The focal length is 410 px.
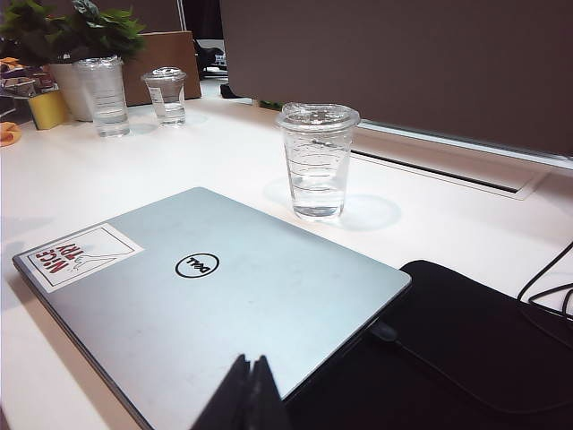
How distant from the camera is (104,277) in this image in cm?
37.2

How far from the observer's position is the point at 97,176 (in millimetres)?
653

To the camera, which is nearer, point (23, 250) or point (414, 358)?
point (414, 358)

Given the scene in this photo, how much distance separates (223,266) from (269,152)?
14.86 inches

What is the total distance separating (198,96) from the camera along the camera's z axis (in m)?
1.162

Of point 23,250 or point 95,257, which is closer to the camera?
point 95,257

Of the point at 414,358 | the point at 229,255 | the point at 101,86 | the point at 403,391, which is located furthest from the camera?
the point at 101,86

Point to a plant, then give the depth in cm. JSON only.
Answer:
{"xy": [72, 36], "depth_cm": 90.3}

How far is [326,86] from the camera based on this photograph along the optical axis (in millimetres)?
862

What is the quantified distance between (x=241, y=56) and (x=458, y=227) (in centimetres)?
75.9

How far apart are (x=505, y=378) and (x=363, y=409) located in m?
0.099

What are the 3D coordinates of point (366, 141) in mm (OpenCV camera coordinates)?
(139, -133, 756)

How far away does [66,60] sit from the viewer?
0.916 metres

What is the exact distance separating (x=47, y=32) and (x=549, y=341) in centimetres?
103.7

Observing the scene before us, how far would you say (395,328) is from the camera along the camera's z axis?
314mm

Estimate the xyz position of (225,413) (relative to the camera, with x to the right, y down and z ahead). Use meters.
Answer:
(-0.013, 0.038, 0.079)

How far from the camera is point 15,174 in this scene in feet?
2.221

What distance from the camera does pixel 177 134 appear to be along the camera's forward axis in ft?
2.765

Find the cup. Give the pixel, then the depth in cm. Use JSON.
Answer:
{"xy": [316, 162], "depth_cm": 45.0}
